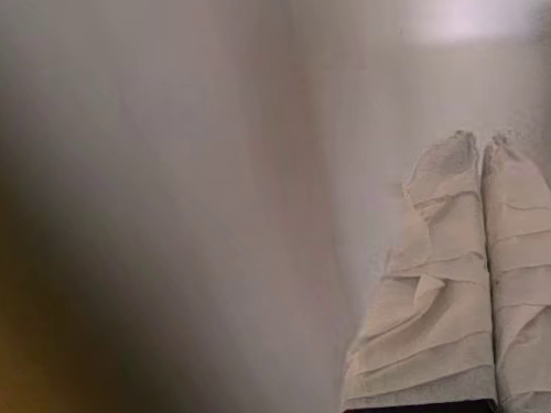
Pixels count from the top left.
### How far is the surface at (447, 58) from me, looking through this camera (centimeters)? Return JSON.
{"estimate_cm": 92.0}

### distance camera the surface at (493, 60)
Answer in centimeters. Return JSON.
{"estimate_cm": 90.1}

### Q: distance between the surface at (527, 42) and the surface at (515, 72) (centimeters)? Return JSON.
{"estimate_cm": 5.9}

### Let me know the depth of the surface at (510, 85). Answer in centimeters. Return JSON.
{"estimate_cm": 85.9}

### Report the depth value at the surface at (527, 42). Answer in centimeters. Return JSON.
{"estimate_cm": 90.2}

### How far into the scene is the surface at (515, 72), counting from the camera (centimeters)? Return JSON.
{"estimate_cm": 87.5}

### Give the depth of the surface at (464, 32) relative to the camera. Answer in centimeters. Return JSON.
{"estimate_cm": 91.6}

